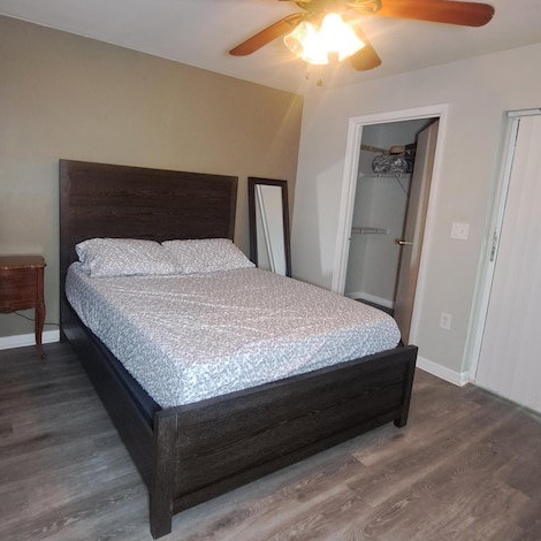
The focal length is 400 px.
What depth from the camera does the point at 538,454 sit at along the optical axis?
228 cm

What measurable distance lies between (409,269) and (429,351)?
68 cm

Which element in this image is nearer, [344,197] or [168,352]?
[168,352]

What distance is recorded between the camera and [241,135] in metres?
3.78

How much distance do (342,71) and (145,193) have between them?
194 centimetres

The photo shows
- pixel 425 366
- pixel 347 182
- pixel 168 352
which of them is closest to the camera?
pixel 168 352

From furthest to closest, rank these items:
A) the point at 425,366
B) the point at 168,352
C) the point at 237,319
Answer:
the point at 425,366 → the point at 237,319 → the point at 168,352

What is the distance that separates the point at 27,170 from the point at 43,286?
0.86 m

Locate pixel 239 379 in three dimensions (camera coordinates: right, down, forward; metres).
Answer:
(-0.13, 0.45, 1.66)

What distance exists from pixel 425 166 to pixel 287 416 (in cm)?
238

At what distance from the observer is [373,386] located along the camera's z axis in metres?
2.14

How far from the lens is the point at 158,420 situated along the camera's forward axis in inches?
55.5

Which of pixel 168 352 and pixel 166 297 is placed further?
pixel 166 297

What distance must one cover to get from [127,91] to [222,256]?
1.52m

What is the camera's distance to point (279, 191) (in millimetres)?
4151

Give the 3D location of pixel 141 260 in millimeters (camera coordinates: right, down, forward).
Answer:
(-958, -75, 2889)

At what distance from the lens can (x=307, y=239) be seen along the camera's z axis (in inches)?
167

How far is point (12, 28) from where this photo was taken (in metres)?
2.56

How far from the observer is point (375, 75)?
3.36 metres

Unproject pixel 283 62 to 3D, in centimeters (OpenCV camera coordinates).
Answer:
(10, -168, 318)

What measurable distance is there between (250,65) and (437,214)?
6.36 feet

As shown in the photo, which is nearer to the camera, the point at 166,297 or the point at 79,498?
the point at 79,498

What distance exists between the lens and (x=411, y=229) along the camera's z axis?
3431 millimetres
